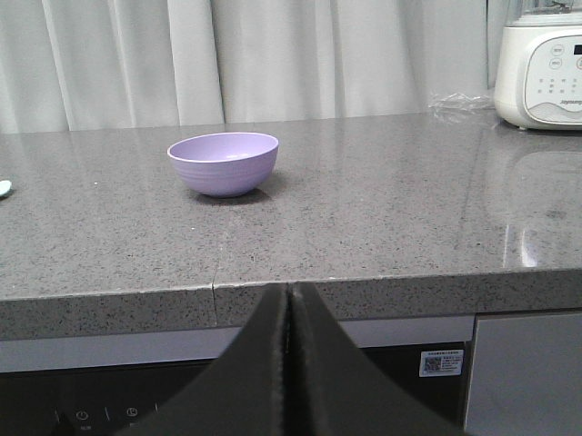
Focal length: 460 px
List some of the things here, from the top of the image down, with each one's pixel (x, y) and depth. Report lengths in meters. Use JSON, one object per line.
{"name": "white blender", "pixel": [539, 75], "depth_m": 0.731}
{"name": "clear plastic bag", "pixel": [456, 107], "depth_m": 0.965}
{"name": "purple bowl", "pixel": [224, 164], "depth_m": 0.490}

